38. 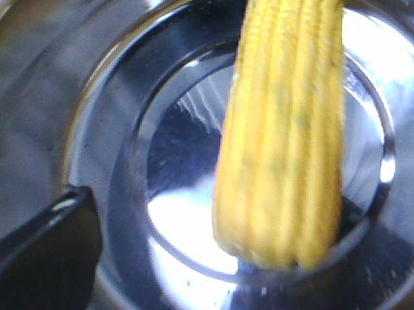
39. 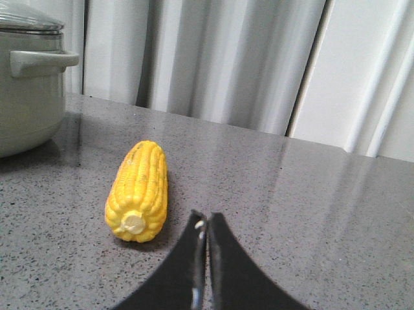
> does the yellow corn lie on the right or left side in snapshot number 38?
right
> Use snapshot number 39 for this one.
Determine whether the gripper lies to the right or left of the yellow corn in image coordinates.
right
